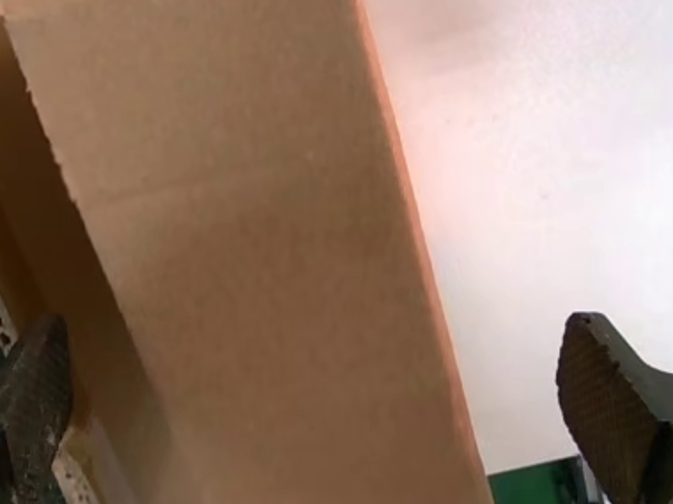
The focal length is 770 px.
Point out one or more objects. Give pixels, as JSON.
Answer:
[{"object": "small box", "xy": [263, 267]}]

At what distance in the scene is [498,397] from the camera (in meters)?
0.434

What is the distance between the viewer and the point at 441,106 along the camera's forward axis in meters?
0.353

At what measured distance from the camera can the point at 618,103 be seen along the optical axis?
35.0 cm

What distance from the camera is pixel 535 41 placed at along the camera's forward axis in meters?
0.339

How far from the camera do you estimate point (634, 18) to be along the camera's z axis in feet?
1.094

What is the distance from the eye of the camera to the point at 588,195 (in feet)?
1.216

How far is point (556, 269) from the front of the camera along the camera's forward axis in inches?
15.39

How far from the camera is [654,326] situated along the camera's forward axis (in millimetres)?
405

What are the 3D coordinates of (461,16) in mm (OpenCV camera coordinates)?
(51, -98, 336)
